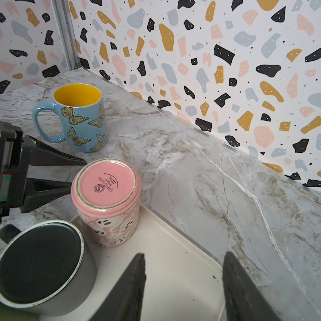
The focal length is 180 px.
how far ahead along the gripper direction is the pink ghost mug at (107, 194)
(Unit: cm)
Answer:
Estimated 12.6 centimetres.
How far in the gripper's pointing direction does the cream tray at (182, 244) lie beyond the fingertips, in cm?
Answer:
Roughly 16.1 centimetres.
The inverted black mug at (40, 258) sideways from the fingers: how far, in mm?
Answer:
152 millimetres left, roughly.
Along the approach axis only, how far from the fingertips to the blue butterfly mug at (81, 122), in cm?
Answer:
Something like 28.2 centimetres.
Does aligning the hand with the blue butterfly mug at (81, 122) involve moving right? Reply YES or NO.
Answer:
NO
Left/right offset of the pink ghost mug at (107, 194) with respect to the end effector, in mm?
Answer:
Looks like 96 millimetres left.
